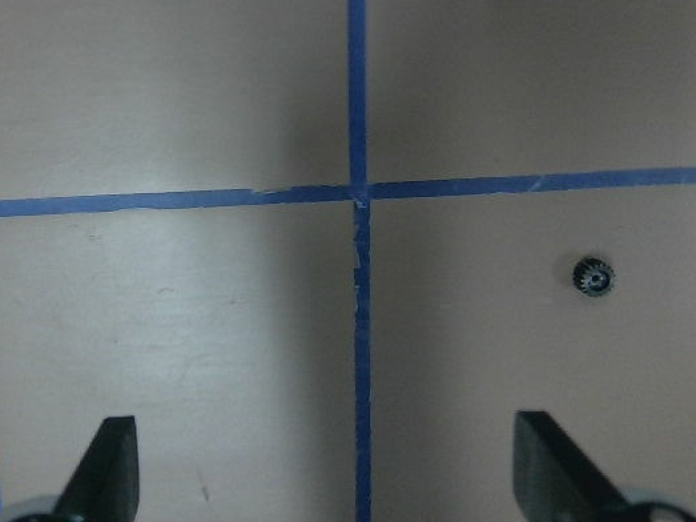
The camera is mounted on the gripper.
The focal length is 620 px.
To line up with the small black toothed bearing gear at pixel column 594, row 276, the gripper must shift right.
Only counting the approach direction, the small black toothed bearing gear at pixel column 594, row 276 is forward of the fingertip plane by 8.3 inches.
